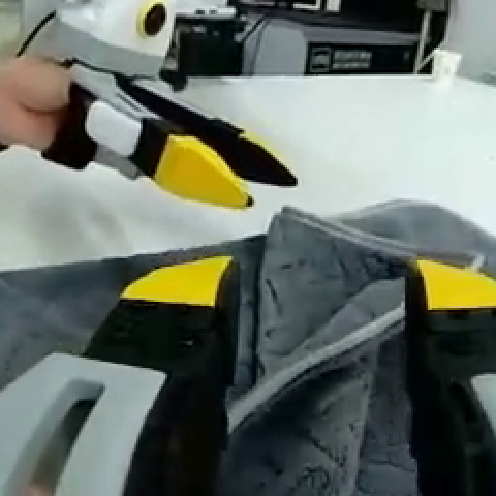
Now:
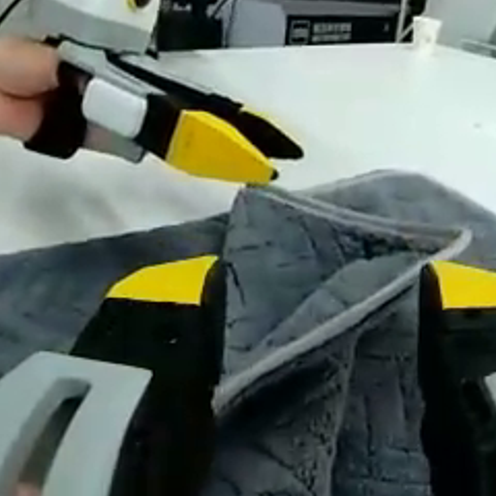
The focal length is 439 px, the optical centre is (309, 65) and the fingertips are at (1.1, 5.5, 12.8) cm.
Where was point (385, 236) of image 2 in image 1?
[407, 259]
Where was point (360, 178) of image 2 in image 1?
[382, 207]
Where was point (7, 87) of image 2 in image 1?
[28, 103]
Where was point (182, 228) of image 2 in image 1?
[220, 247]
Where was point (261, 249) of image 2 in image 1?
[294, 267]
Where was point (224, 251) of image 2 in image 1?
[262, 268]
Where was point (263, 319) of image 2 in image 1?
[298, 328]
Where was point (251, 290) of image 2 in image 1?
[287, 303]
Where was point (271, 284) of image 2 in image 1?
[303, 298]
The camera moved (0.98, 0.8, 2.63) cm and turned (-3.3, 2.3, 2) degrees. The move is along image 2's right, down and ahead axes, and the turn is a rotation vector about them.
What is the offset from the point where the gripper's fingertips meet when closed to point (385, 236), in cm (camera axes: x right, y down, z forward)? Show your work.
In image 1: (407, 259)
Lens distortion: too large to triangulate
Depth ~ 20.0 cm
Right of the camera ~ 3.7 cm
Down from the camera ~ 8.3 cm
From the fingertips = (right, down, depth) - fingertips = (3.7, 8.3, 20.0) - (1.1, 5.5, 12.8) = (2.6, 2.8, 7.2) cm
If I closed now, would that point be between the fingertips? no
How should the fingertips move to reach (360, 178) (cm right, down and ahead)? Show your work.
In image 1: (382, 207)
Lens distortion: small
Corrected for the turn = (382, 207) rotated by (3.3, -2.3, -2) degrees = (367, 177)
Disparity in x = 367 - 360 = 7 px, too small to triangulate
Depth ~ 32.0 cm
Right of the camera ~ 3.8 cm
Down from the camera ~ 8.5 cm
From the fingertips = (right, down, depth) - fingertips = (3.8, 8.5, 32.0) - (1.1, 5.5, 12.8) = (2.7, 3.0, 19.2) cm
If I closed now, would that point be between the fingertips? no
